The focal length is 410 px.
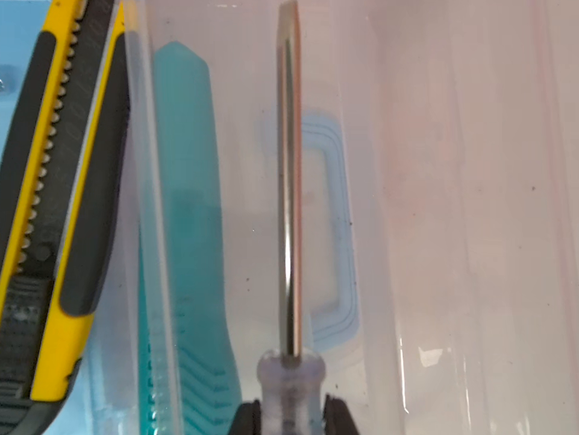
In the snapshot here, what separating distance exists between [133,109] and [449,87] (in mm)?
211

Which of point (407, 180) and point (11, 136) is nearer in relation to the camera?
point (11, 136)

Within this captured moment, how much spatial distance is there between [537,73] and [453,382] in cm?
20.7

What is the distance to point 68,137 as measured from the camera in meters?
0.129

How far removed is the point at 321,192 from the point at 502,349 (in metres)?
0.158

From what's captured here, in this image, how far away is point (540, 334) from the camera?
0.921 ft

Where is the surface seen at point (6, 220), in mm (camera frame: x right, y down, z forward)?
(-86, 0, 123)

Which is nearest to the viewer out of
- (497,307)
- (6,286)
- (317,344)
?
(6,286)

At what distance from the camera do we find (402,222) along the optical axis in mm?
255

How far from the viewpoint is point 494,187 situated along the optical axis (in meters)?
0.273

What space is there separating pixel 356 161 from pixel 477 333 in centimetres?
13.2

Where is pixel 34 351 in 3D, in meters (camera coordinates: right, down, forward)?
(-0.077, 0.037, 0.123)

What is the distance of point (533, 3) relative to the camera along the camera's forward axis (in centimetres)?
28.2

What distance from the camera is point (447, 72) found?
0.867ft

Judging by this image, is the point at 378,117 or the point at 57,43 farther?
the point at 378,117

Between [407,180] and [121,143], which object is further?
[407,180]

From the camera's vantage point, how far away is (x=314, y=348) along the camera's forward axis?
240 millimetres

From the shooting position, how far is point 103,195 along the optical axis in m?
0.131

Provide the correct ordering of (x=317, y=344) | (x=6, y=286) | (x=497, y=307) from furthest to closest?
(x=497, y=307) → (x=317, y=344) → (x=6, y=286)

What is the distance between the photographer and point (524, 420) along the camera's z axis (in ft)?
0.909

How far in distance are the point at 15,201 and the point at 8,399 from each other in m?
0.055

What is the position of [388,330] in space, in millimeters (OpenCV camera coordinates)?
(60, 64, 252)

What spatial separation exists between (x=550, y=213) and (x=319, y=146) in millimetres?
175
